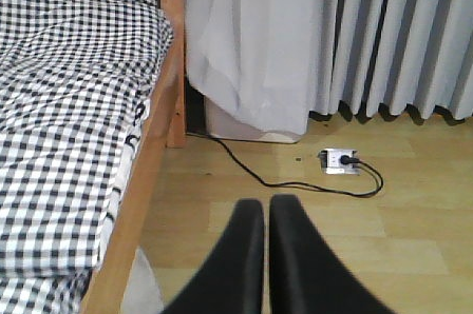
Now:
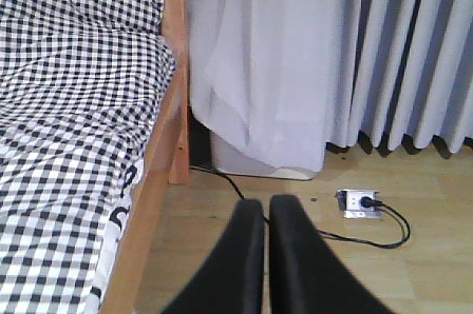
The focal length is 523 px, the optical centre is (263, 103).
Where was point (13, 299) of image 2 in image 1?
[57, 183]
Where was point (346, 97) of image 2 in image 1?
[327, 68]
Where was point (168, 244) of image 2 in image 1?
[168, 196]
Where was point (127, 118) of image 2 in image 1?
[134, 70]
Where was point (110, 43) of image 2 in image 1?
[116, 12]
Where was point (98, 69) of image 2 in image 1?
[107, 32]
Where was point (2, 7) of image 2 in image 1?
out of view
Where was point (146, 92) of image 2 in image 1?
[149, 51]
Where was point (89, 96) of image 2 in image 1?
[101, 53]
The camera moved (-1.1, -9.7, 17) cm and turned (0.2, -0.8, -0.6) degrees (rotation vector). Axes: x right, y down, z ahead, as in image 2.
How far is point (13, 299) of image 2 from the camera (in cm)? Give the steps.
Match in image 1: (57, 183)
Lens distortion: small
Corrected for the turn = (57, 183) rotated by (-0.2, 0.8, 0.6) degrees = (64, 182)
Parallax in y = 182 - 299 = -117 px
Pixels from centre = 182 - 103 = 79 px
Depth = (focal length * move down - pixels from centre * move ahead) / parallax = (523 * (-9.7) - 79 * 17) / (-117) = (-5073.1 - 1343) / (-117) = -6416.1 / (-117) = 54.8 cm
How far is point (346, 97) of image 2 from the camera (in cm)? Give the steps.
Match in image 1: (327, 68)
Lens distortion: small
Corrected for the turn = (327, 68) rotated by (-0.2, 0.8, 0.6) degrees = (335, 70)
Parallax in y = 70 - 97 = -27 px
Pixels from centre = 70 - 103 = -33 px
Depth = (focal length * move down - pixels from centre * move ahead) / parallax = (523 * (-9.7) - (-33) * 17) / (-27) = (-5073.1 - (-561)) / (-27) = -4512.1 / (-27) = 167.1 cm
